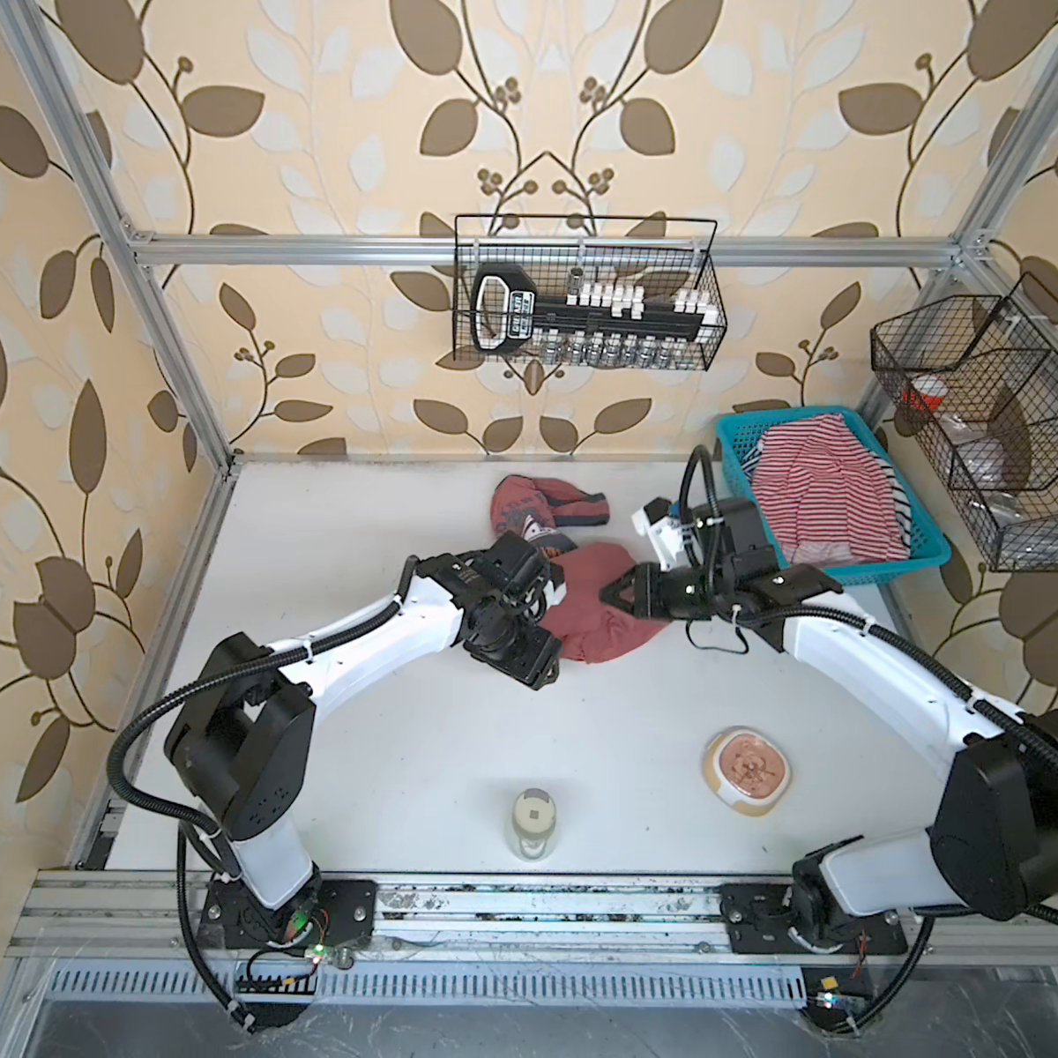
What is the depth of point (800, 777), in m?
0.848
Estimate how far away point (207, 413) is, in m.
1.177
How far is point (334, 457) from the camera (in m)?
1.249
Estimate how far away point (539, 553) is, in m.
0.708
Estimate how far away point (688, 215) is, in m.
0.908
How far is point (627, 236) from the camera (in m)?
0.929
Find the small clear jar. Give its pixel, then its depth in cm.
(532, 827), 72.5 cm
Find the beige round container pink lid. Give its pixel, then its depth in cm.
(748, 770), 84.0 cm
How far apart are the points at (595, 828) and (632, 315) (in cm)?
66.0
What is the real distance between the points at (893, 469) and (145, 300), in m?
1.213
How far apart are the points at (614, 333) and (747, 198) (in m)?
0.265
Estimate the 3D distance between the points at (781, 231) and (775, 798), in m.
0.775
